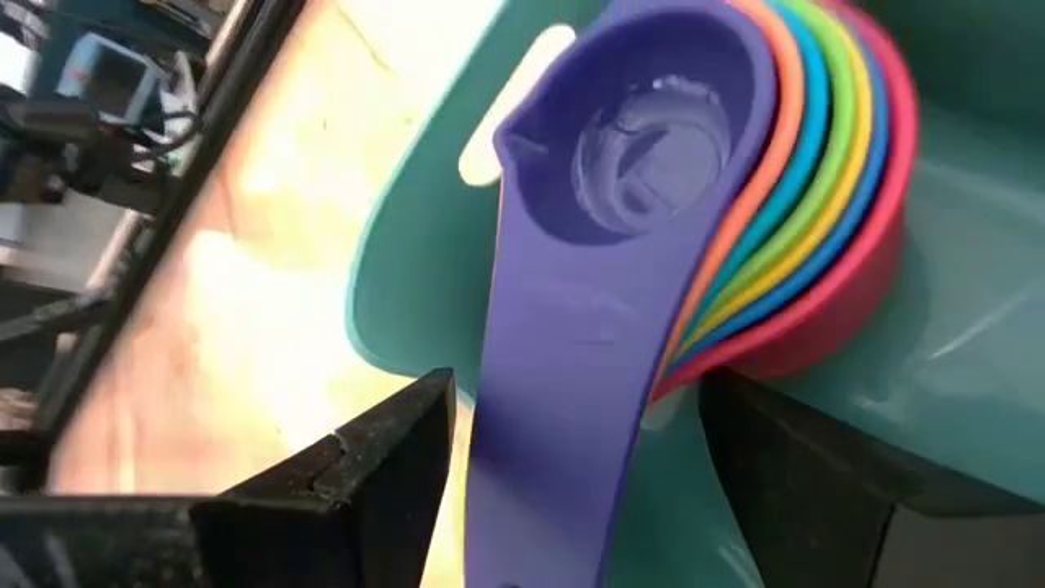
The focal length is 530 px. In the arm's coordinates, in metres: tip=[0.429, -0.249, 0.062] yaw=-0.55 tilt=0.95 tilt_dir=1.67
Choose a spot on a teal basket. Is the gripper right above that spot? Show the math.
Teal basket: pixel (410, 278)
Where the gripper would land: (574, 384)
Error right in the picture ≈ -0.047 m
Error up in the picture ≈ 0.033 m
Picture right, in the arm's axes = (cos(yaw), sin(yaw)) = (cos(-0.55), sin(-0.55)) = (0.853, -0.523)
Picture up, in the arm's axes = (-sin(yaw), cos(yaw)) = (0.523, 0.853)
Move = error right × picture right + error up × picture up = -0.047 × (0.853, -0.523) + 0.033 × (0.523, 0.853) = (-0.023, 0.053) m
Target = tip + move = (0.429, -0.249) + (-0.023, 0.053) = (0.406, -0.196) m
Distance to move = √((-0.023)² + 0.053²) = 0.058 m
Lined up (within 0.02 m)? 0.058 ≥ 0.02, so no
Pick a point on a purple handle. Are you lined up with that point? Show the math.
Purple handle: pixel (547, 410)
Where the gripper would land: (574, 384)
Error right in the picture ≈ 0.006 m (measured in the arm's xy plane; from this camera angle, the point appears left of the landing spot)
Error up in the picture ≈ -0.007 m
Picture right, in the arm's axes = (cos(yaw), sin(yaw)) = (cos(-0.55), sin(-0.55)) = (0.853, -0.523)
Picture up, in the arm's axes = (-sin(yaw), cos(yaw)) = (0.523, 0.853)
Move = error right × picture right + error up × picture up = 0.006 × (0.853, -0.523) + (-0.007) × (0.523, 0.853) = (0.001, -0.009) m
Target = tip + move = (0.429, -0.249) + (0.001, -0.009) = (0.430, -0.258) m
Distance to move = √(0.001² + (-0.009)²) = 0.009 m
Lined up (within 0.02 m)? 0.009 < 0.02, so yes
